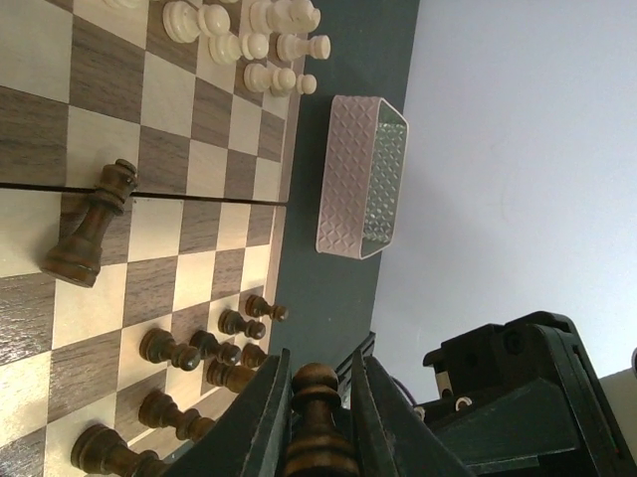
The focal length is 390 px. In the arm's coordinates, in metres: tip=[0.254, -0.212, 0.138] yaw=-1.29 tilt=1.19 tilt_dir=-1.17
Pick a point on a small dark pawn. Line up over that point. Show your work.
Small dark pawn: pixel (157, 347)
Going straight down, the gripper lands at: (41, 297)
Error right in the picture ≈ 0.040 m
Error up in the picture ≈ -0.043 m
Picture right, in the arm's axes = (cos(yaw), sin(yaw)) = (cos(-1.29), sin(-1.29)) = (0.277, -0.961)
Picture up, in the arm's axes = (-sin(yaw), cos(yaw)) = (0.961, 0.277)
Move = error right · picture right + error up · picture up = 0.040 · (0.277, -0.961) + (-0.043) · (0.961, 0.277) = (-0.030, -0.050) m
New position = tip + move = (0.254, -0.212) + (-0.030, -0.050) = (0.224, -0.262) m
Length of the move = √((-0.030)² + (-0.050)²) = 0.058 m
Lined up before moving (within 0.02 m)? 0.058 ≥ 0.02, so no
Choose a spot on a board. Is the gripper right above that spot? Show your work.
Board: pixel (184, 260)
Going straight down, the gripper lands at: (41, 297)
Error right in the picture ≈ 0.070 m
Error up in the picture ≈ -0.012 m, ignoring height (the point only appears above the landing spot because of the viewpoint)
Picture right, in the arm's axes = (cos(yaw), sin(yaw)) = (cos(-1.29), sin(-1.29)) = (0.277, -0.961)
Picture up, in the arm's axes = (-sin(yaw), cos(yaw)) = (0.961, 0.277)
Move = error right · picture right + error up · picture up = 0.070 · (0.277, -0.961) + (-0.012) · (0.961, 0.277) = (0.008, -0.071) m
New position = tip + move = (0.254, -0.212) + (0.008, -0.071) = (0.262, -0.283) m
Length of the move = √(0.008² + (-0.071)²) = 0.071 m
Lined up (within 0.02 m)? 0.071 ≥ 0.02, so no
